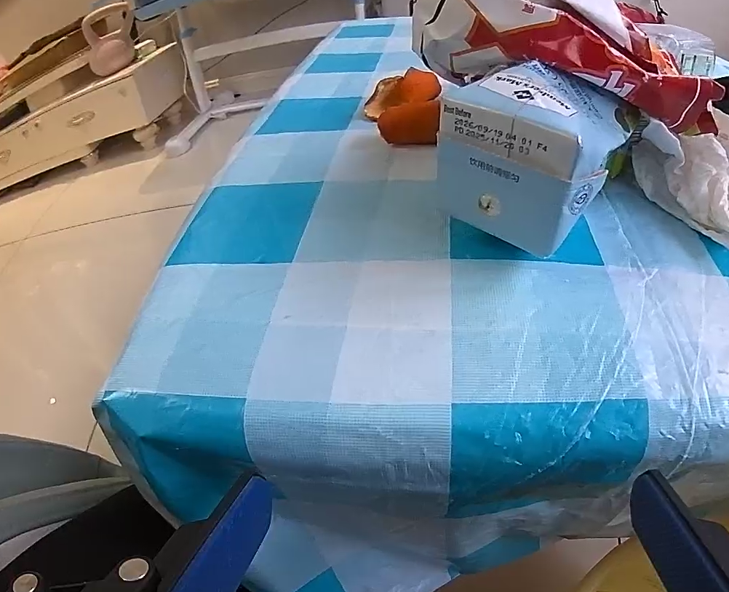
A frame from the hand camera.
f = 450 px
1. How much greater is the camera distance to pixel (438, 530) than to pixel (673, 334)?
26 millimeters
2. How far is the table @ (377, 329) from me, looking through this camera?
130 millimeters
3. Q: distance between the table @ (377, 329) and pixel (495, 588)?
430 millimeters
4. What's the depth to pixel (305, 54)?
1419 millimeters
